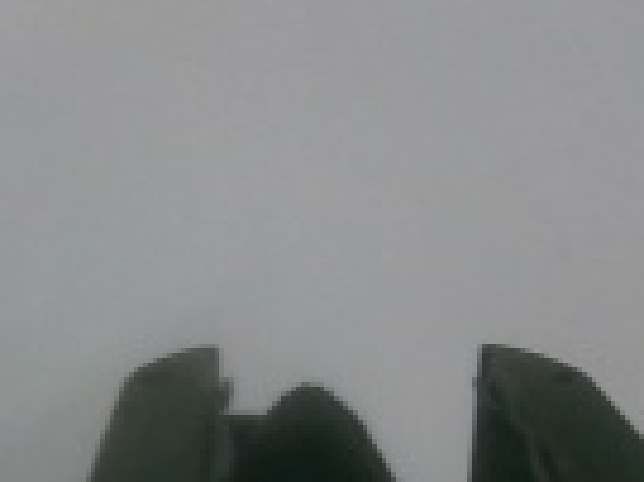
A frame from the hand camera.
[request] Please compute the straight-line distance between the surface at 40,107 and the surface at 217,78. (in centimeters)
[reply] 4.0 centimeters.
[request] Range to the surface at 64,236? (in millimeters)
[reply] 184 millimeters.
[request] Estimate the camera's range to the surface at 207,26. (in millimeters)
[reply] 236 millimeters.
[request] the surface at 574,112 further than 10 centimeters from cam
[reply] Yes.
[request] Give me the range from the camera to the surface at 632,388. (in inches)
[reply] 7.8 inches.
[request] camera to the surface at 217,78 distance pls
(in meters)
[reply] 0.225 meters.
